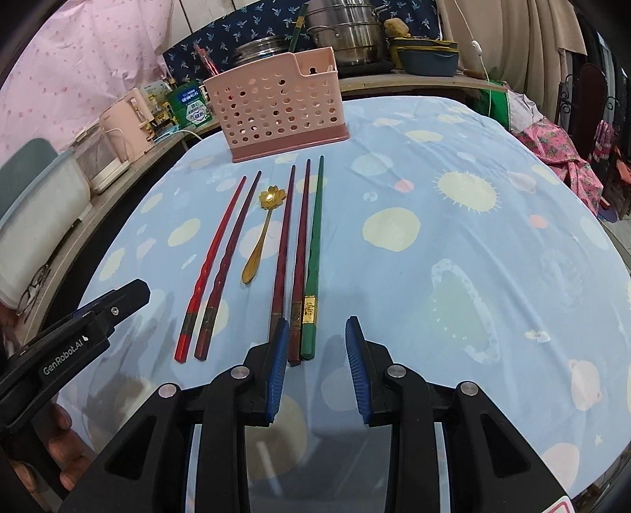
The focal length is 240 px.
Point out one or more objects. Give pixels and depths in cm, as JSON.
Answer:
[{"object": "rack", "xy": [281, 114], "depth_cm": 28.7}]

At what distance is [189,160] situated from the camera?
43.6 cm

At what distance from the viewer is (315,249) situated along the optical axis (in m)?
0.18

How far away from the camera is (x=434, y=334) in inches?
4.82

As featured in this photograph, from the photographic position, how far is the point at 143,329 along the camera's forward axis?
6.73 inches

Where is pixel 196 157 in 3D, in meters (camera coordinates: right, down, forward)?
(-0.252, -0.224, 0.431)

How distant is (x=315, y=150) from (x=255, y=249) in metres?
0.18

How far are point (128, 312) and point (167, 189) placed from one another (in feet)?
1.06

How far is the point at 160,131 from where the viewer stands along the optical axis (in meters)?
0.77

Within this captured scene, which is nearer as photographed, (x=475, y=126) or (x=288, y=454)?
(x=288, y=454)

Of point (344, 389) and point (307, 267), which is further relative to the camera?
point (307, 267)

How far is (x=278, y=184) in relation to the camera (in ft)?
0.86

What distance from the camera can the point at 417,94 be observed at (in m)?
0.57

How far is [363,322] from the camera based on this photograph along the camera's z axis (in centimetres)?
13.8

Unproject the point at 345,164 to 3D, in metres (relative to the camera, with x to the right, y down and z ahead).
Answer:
(0.031, -0.113, 0.258)

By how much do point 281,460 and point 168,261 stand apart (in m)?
0.21

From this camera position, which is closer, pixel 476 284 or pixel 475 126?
pixel 476 284

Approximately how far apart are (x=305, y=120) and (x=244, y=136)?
0.09m
